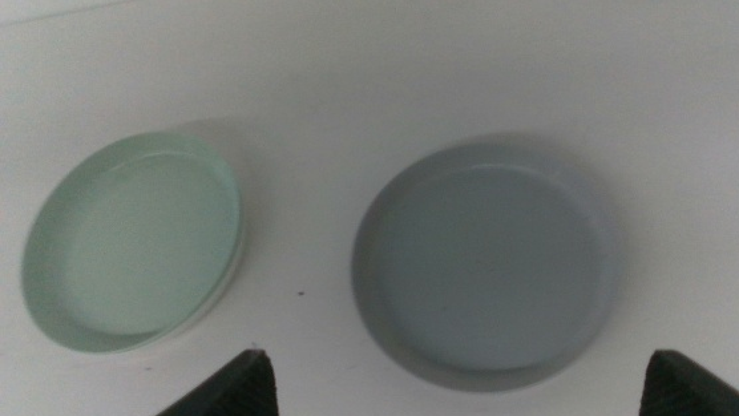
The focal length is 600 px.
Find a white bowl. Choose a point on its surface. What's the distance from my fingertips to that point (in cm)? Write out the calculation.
Where the fingertips would meet: at (459, 395), depth ≈ 11.9 cm
White bowl: at (222, 277), depth ≈ 44.7 cm
Ahead = object depth − fingertip depth = 44.7 − 11.9 = 32.8 cm
Right of the fingertips ≈ -15.7 cm
Down from the fingertips ≈ -0.1 cm
Distance = √(ahead² + right² + down²) = √(32.8² + (-15.7)² + (-0.1)²) = 36.4 cm
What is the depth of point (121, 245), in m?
0.490
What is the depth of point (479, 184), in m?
0.456
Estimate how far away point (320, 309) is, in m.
0.442
